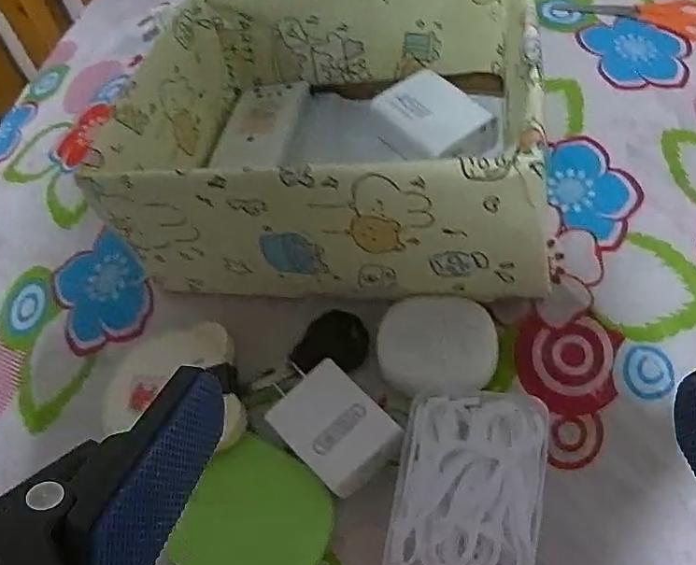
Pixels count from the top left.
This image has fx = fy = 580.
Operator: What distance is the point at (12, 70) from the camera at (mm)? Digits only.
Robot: 771
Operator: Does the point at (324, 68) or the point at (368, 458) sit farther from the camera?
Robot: point at (324, 68)
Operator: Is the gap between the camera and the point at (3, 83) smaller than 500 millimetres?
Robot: No.
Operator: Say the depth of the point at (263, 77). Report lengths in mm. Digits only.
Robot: 345
